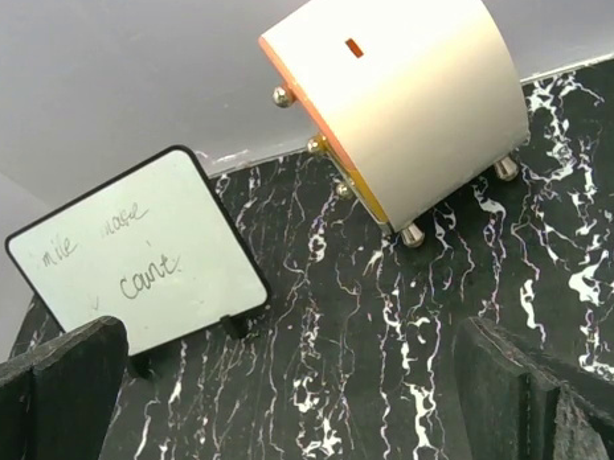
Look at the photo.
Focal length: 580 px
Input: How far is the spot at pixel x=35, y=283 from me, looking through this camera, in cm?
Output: 73.5 cm
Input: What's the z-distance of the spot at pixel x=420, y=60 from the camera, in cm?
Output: 48.6 cm
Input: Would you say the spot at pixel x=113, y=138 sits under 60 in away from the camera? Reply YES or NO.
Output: YES
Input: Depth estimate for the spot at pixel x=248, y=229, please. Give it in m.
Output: 0.808 m
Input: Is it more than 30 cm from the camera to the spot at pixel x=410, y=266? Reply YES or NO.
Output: YES
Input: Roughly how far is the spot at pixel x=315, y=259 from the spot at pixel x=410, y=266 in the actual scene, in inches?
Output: 5.1 in
